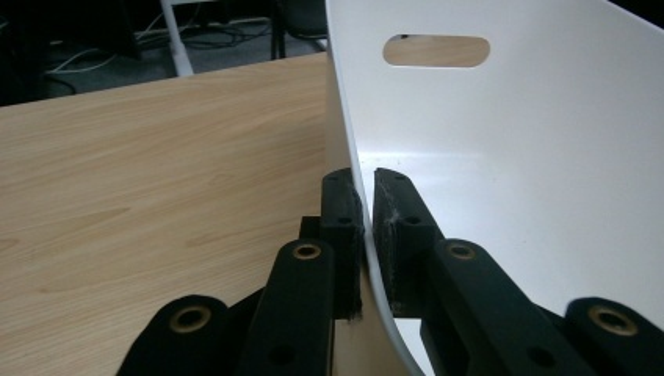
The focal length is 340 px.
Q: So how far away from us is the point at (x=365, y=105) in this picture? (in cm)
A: about 28.5 cm
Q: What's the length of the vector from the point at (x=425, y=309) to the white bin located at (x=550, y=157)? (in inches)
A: about 9.5 in
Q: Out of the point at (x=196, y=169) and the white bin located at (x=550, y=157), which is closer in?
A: the white bin located at (x=550, y=157)
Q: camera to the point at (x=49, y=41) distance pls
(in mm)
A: about 1661 mm
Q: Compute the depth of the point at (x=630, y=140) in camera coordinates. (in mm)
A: about 208 mm
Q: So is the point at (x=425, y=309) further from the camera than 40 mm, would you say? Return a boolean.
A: true
